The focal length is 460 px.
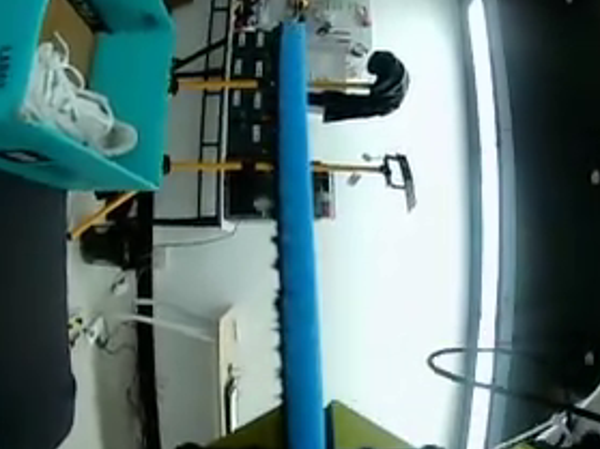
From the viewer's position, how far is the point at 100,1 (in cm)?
58.3

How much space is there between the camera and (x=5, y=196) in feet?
1.551

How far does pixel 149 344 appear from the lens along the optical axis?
3.157 meters

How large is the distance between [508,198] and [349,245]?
1175mm

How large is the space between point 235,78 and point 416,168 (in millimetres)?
1457

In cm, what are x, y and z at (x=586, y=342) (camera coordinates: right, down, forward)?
(216.3, 87.5, 285.1)

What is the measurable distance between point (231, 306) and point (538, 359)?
2.300 meters

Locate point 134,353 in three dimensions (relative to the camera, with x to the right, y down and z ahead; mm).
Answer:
(-1200, 922, 3029)

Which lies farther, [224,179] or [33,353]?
[224,179]

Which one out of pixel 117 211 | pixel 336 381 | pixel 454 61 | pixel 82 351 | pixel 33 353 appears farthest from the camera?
pixel 454 61

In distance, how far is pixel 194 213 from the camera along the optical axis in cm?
314.0

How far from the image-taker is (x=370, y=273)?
316.5cm

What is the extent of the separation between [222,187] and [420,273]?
154.6 cm

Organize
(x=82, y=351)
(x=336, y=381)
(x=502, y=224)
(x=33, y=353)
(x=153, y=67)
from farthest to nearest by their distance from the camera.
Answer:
(x=336, y=381), (x=502, y=224), (x=82, y=351), (x=153, y=67), (x=33, y=353)

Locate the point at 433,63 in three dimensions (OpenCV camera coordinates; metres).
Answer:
(1.062, -1.303, 3.372)

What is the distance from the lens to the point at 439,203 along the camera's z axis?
10.646 feet

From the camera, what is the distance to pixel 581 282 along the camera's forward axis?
2932 mm

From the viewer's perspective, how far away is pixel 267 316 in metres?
3.142

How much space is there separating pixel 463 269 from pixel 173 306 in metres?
2.151

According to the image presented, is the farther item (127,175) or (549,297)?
(549,297)

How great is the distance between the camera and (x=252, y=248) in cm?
316.4

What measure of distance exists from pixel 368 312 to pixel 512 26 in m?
2.524

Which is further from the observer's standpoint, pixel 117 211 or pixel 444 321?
pixel 444 321
